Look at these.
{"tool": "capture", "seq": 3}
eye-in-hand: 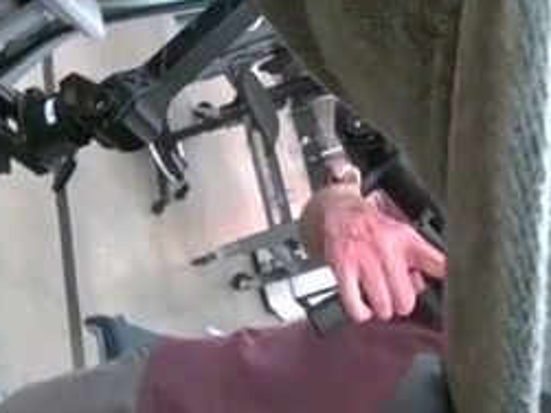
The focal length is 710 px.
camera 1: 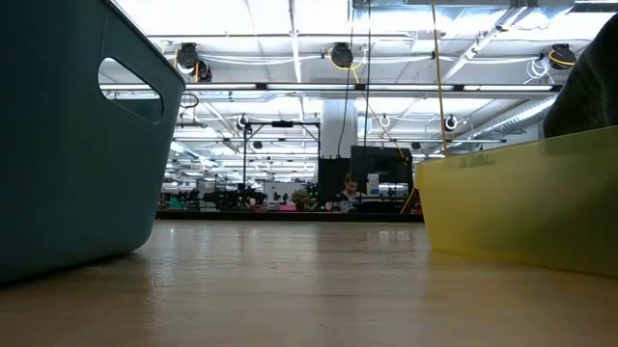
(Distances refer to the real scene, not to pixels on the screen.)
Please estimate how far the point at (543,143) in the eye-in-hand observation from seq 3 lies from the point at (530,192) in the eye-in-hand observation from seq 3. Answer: approx. 0.5 cm
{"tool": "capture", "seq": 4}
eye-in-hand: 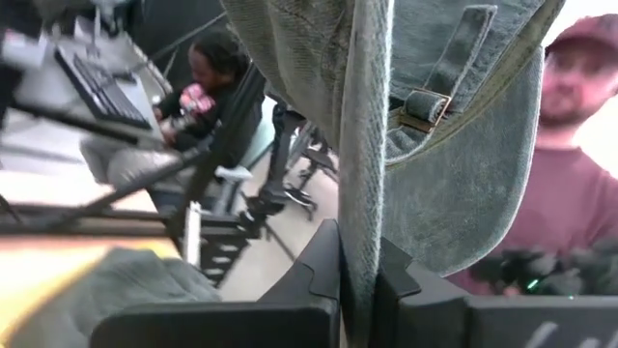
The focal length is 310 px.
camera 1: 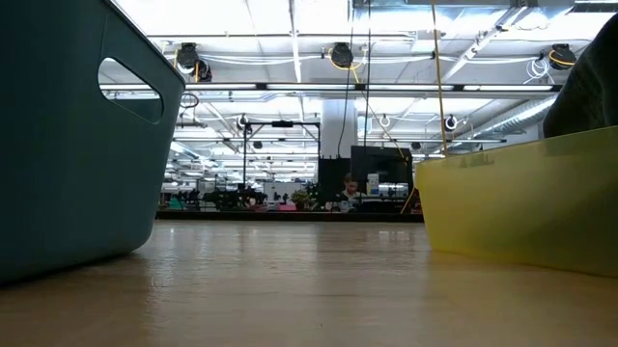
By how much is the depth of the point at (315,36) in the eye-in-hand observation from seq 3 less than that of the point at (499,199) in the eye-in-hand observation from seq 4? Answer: 3.5 cm
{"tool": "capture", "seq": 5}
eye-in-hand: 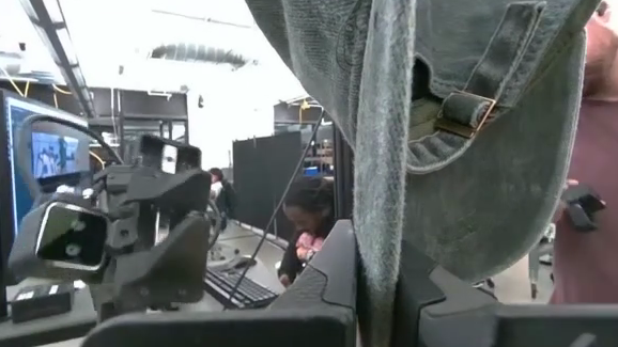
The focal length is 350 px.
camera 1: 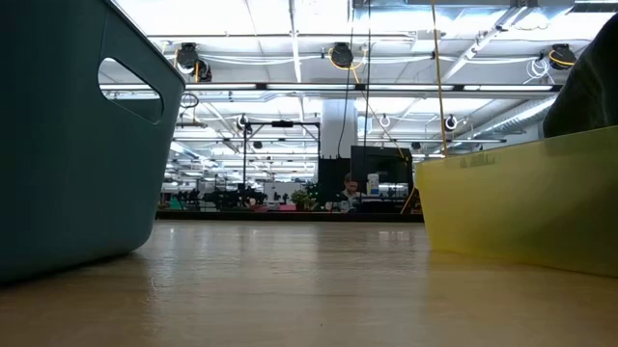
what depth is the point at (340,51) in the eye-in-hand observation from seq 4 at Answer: approx. 9.1 cm
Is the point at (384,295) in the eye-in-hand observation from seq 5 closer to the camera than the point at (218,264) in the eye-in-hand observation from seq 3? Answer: yes
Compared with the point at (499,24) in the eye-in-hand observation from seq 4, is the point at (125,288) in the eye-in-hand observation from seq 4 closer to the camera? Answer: no
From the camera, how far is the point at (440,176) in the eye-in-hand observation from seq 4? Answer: approx. 16.1 cm
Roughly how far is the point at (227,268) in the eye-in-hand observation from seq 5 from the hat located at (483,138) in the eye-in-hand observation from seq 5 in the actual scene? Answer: approx. 135.2 cm
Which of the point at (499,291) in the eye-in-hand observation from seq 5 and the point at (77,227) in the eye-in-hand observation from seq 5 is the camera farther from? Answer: the point at (499,291) in the eye-in-hand observation from seq 5
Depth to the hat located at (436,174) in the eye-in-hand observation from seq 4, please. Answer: approx. 16.0 cm
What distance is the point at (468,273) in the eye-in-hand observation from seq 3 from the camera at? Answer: approx. 7.5 cm
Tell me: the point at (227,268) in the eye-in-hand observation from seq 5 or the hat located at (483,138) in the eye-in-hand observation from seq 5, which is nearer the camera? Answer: the hat located at (483,138) in the eye-in-hand observation from seq 5
